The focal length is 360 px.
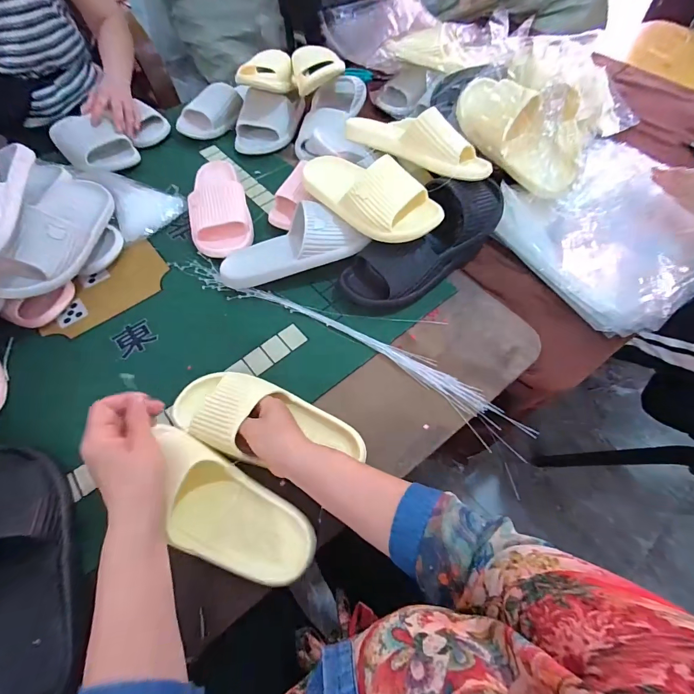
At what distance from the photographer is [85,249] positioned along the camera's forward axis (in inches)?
22.97

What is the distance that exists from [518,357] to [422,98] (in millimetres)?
673

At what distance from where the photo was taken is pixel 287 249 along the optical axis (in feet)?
1.96

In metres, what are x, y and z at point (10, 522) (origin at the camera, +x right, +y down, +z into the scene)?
(-0.359, 0.187, 0.387)

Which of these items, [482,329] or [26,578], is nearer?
[26,578]

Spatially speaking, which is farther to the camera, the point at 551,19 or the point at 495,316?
the point at 551,19

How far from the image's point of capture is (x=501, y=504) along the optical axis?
0.90 meters

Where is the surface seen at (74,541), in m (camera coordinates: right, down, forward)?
(-0.299, 0.214, 0.400)

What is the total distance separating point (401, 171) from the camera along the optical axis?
0.53 meters

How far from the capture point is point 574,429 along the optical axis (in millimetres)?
970

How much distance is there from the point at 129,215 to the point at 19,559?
579 millimetres

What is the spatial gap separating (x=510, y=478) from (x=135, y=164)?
114.2cm

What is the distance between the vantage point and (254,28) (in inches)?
79.26

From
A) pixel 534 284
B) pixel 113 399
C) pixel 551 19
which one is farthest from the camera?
pixel 551 19

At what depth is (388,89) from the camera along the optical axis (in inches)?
35.88

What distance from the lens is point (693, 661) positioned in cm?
14.9

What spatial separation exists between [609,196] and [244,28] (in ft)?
7.43

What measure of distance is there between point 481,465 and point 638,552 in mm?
384

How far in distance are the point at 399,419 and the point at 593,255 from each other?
1.358 feet

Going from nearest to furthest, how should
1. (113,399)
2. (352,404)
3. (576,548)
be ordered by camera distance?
(113,399), (352,404), (576,548)

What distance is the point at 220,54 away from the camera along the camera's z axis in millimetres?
2148

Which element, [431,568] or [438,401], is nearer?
[431,568]

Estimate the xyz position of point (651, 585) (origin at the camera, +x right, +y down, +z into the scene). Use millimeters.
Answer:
(676, 530, 808)
